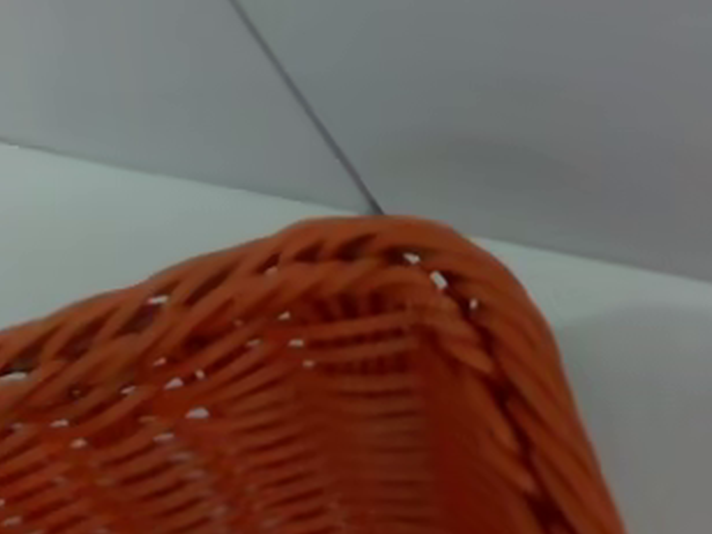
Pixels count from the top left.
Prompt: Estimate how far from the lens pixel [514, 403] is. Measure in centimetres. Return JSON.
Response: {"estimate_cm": 20.6}

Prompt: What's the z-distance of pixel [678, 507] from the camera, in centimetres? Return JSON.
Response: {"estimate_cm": 29.2}

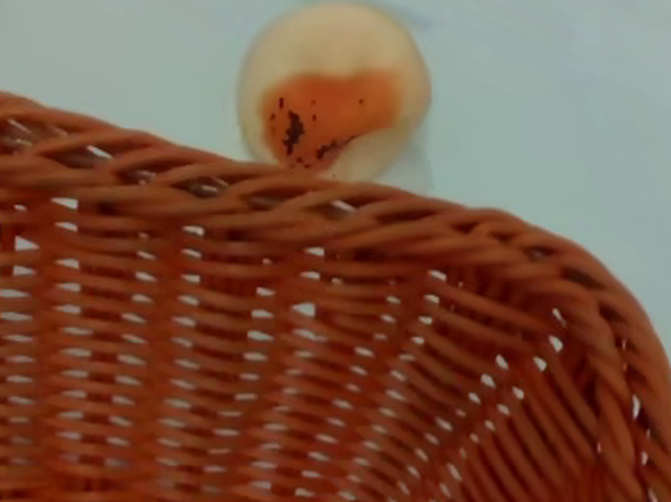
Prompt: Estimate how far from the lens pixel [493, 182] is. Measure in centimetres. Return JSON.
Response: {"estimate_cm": 39.9}

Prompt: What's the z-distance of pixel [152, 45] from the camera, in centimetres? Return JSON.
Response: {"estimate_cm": 40.5}

